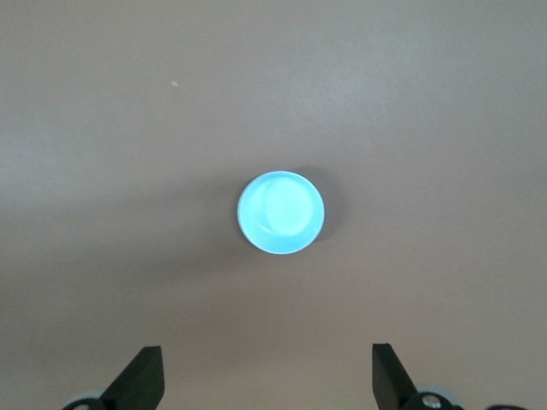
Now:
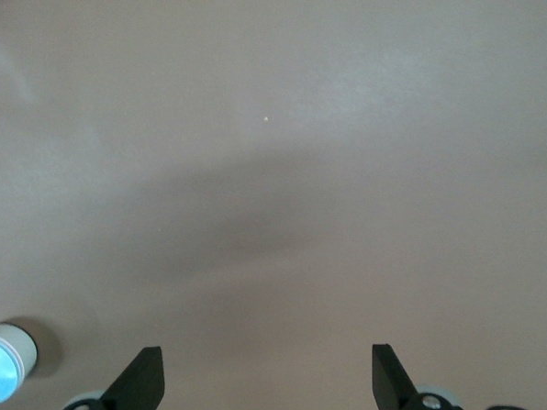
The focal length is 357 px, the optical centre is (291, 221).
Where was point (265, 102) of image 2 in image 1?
[171, 62]
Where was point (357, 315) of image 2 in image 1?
[264, 283]
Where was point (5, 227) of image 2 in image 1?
out of view
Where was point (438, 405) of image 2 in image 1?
on the gripper
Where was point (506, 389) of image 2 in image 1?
[408, 361]
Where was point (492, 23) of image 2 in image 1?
out of view
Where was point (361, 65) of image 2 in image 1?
[265, 31]
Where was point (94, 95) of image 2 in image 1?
out of view
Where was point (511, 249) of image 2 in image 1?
[412, 222]
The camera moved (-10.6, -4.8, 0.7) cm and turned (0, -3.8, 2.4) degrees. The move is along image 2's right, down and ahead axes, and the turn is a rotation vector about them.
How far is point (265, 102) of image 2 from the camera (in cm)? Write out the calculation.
Same point in image 1: (171, 62)
Lens distortion: small
Without the rotation = (171, 62) rotated by (0, 3.8, -2.4) degrees = (190, 70)
Disparity in x = 190 − 265 = -75 px
Pixels from centre = 190 − 291 = -101 px
Depth = (focal length × move right − pixels from centre × move ahead) / disparity = (357 × (-10.6) − (-101) × 0.7) / (-75) = (-3784.2 − (-70.7)) / (-75) = -3713.5 / (-75) = 49.5 cm
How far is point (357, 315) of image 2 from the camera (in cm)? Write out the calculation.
Same point in image 1: (264, 283)
Lens distortion: small
Without the rotation = (264, 283) rotated by (0, 3.8, -2.4) degrees = (290, 283)
Disparity in x = 290 − 357 = -67 px
Pixels from centre = 290 − 291 = -1 px
Depth = (focal length × move right − pixels from centre × move ahead) / disparity = (357 × (-10.6) − (-1) × 0.7) / (-67) = (-3784.2 − (-0.7)) / (-67) = -3783.5 / (-67) = 56.5 cm
